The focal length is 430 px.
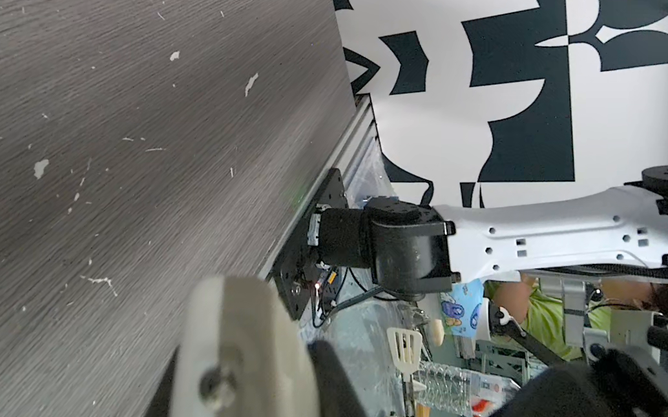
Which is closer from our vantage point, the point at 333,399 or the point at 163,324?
the point at 333,399

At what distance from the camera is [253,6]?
0.42m

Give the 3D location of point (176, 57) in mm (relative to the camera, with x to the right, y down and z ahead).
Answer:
(-123, -110, 312)

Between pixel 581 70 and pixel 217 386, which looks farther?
pixel 581 70

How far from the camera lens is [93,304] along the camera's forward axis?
0.839 ft

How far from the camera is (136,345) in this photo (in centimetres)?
29.1

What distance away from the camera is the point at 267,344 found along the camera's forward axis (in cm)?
6.7

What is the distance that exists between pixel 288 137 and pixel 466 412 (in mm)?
593

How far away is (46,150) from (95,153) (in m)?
0.03

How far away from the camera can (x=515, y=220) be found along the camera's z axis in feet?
1.53

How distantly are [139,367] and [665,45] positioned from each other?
69.4cm

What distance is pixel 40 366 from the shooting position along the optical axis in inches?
8.94

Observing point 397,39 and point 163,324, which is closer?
point 163,324

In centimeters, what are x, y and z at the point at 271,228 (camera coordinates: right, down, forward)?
(-6.6, 1.7, 45.8)

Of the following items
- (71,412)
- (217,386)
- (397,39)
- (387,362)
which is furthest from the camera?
(387,362)

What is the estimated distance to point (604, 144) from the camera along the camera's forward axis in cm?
70.2

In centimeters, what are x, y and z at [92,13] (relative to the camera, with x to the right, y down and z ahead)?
(-15.3, -11.5, 23.8)

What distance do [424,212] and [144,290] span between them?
10.93 inches

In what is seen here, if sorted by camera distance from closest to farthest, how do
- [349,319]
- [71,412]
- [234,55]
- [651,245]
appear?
[71,412] → [234,55] → [651,245] → [349,319]

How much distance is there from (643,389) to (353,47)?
0.63m

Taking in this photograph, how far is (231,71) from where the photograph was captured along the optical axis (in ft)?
1.27

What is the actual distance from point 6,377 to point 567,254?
0.45 meters

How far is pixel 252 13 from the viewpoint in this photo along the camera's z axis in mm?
417
